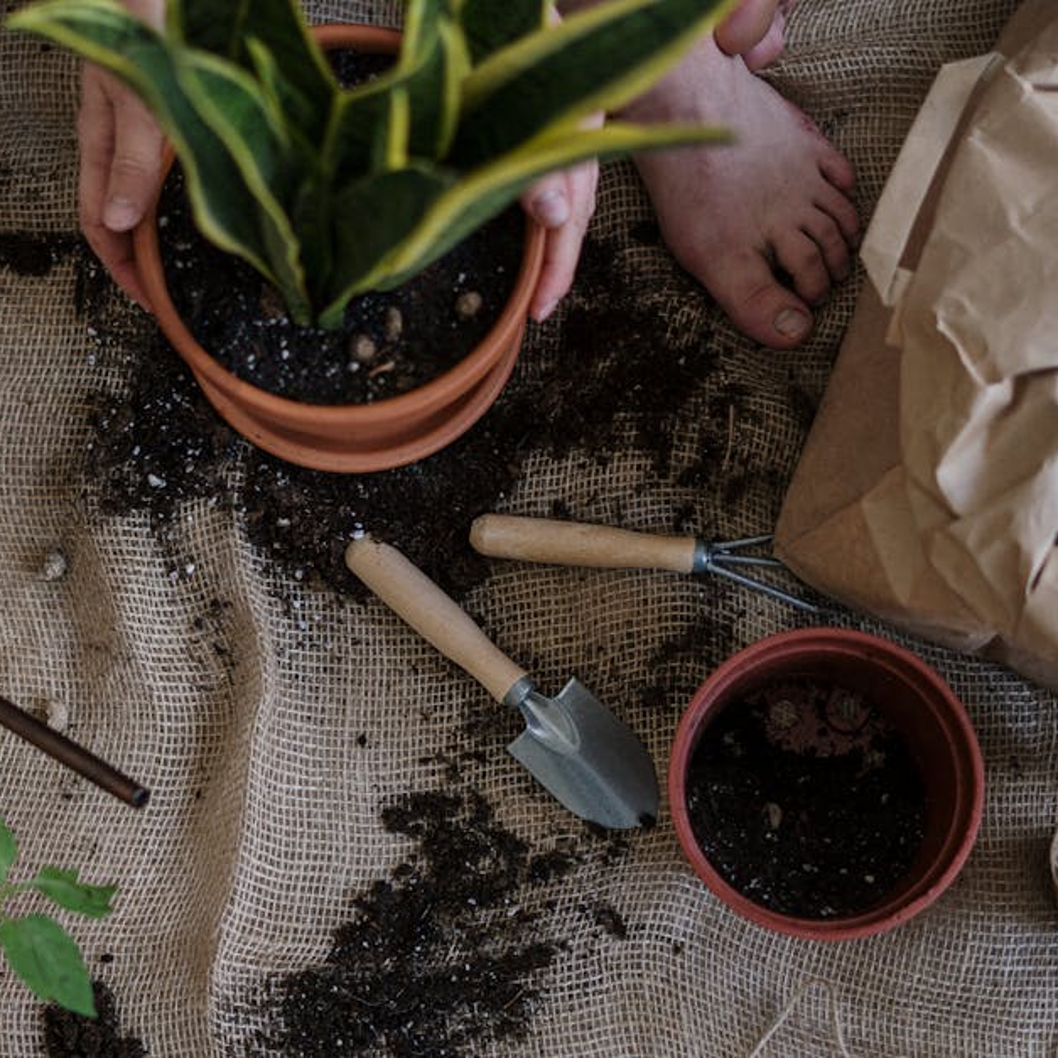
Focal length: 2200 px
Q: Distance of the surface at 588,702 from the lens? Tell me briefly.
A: It's about 1140 millimeters away.
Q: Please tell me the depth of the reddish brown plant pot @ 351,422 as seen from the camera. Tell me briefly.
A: 1032 millimeters.
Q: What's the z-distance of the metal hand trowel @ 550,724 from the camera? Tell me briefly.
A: Around 1126 millimeters.
